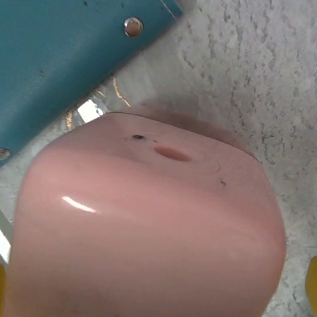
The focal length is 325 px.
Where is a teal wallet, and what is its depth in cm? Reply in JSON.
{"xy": [27, 36], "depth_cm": 11.2}
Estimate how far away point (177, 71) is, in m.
0.125
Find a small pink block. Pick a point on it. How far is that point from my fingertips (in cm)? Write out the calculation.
Where the fingertips would meet: pixel (156, 274), depth ≈ 9.3 cm
Small pink block: pixel (144, 226), depth ≈ 5.7 cm
Forward = object depth - fingertip depth = 5.7 - 9.3 = -3.6 cm
Right of the fingertips ≈ -0.2 cm
Down from the fingertips ≈ -2.2 cm
Distance = sqrt(forward^2 + right^2 + down^2) = sqrt((-3.6)^2 + (-0.2)^2 + (-2.2)^2) = 4.2 cm
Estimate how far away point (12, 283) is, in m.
0.065
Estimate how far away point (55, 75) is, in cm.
11.4
